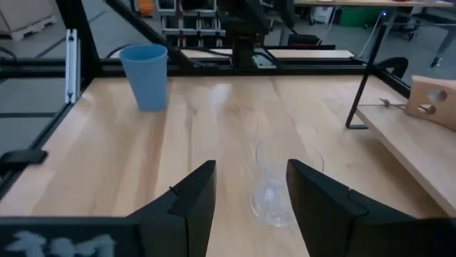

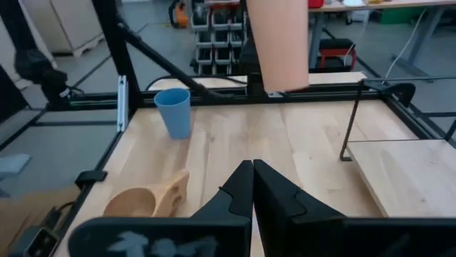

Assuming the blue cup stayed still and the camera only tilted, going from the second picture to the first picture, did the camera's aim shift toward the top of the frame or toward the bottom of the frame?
toward the bottom of the frame

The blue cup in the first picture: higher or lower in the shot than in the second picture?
higher

